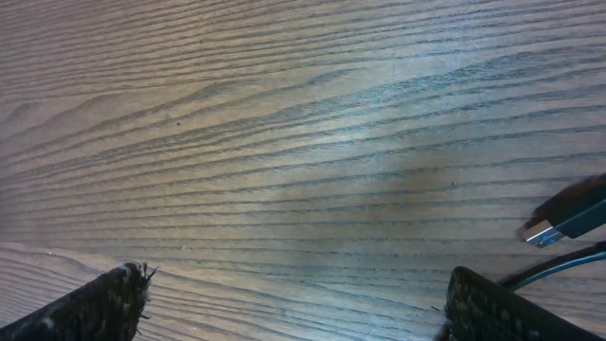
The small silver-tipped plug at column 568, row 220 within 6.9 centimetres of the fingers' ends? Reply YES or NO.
NO.
